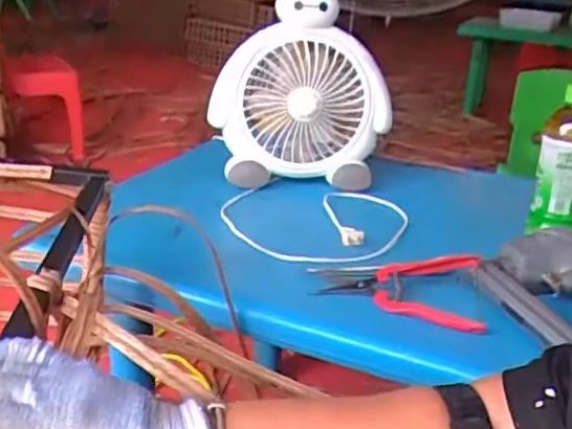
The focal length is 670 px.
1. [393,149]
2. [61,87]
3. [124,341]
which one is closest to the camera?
[124,341]

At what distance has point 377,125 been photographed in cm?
97.5

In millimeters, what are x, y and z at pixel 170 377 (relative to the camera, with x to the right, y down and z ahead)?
(-67, 95, 391)

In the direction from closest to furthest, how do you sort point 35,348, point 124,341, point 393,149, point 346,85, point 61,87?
point 35,348 → point 124,341 → point 346,85 → point 61,87 → point 393,149

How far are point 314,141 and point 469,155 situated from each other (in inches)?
78.02

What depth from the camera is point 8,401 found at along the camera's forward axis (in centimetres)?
30.8

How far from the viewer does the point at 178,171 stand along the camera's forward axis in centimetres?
102.5

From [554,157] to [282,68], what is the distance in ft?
1.32

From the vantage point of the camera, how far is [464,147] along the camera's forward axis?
287.7 cm

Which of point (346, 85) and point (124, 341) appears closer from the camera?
point (124, 341)

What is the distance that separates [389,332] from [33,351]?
382 millimetres

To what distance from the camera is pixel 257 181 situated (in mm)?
1011

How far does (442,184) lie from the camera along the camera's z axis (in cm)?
107.5

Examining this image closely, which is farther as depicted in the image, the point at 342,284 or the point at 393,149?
the point at 393,149

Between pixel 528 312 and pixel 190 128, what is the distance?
2.36 metres

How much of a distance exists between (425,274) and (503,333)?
0.352 feet

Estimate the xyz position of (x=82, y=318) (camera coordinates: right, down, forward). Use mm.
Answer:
(-128, 65, 420)

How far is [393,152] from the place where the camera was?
9.472 ft

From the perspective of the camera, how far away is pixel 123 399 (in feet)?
1.06

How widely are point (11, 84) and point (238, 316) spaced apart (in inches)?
72.59

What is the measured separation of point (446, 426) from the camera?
34.3 centimetres

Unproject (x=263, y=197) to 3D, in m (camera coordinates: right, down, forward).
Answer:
(-0.032, -0.025, 0.955)

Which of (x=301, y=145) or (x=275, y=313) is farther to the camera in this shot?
(x=301, y=145)
